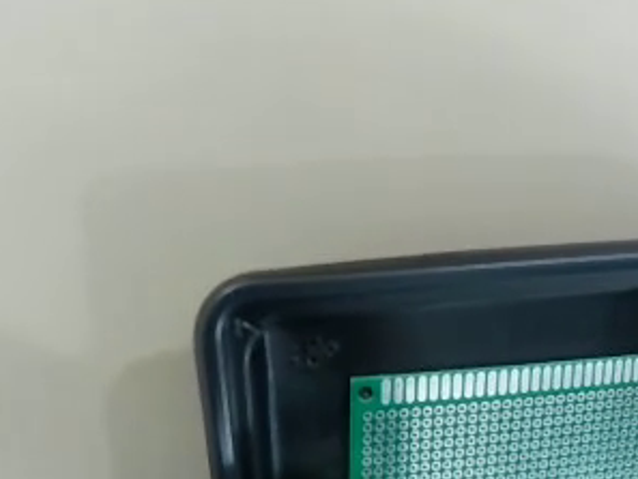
How far back from the lens is the spot at x=71, y=471? 145 millimeters
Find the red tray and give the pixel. There isn't a red tray in this view.
tray visible? Answer yes or no. Yes
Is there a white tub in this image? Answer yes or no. No
